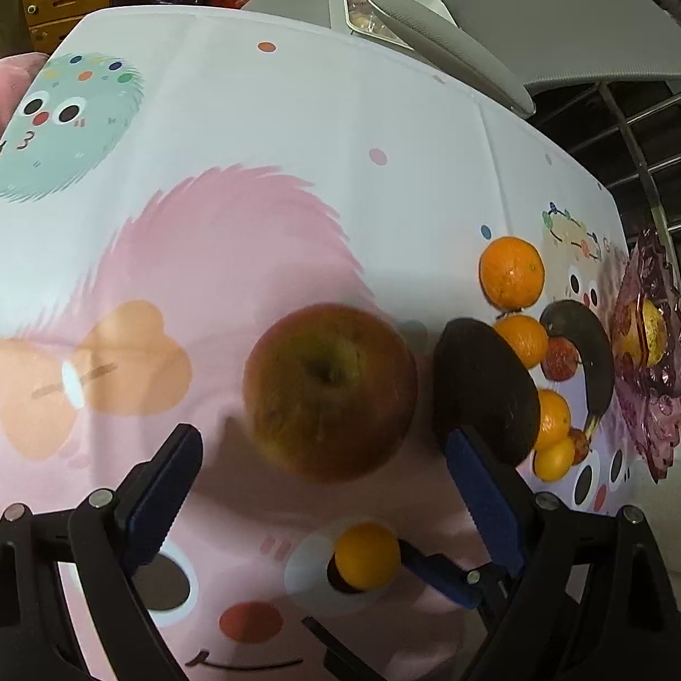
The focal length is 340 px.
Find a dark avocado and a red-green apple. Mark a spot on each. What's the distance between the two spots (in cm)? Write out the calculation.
Dark avocado: at (486, 382), depth ≈ 13.6 cm
Red-green apple: at (331, 391), depth ≈ 10.1 cm
Offset in the image plane ≈ 6.9 cm
Depth offset = 13.6 − 10.1 = 3.5 cm
Distance = √(offset in the image plane² + depth offset²) = √(6.9² + 3.5²) = 7.7 cm
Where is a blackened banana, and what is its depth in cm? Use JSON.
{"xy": [586, 350], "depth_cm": 22.6}
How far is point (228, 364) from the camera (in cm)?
14.3
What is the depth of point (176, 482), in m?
0.088
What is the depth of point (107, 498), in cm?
6.7
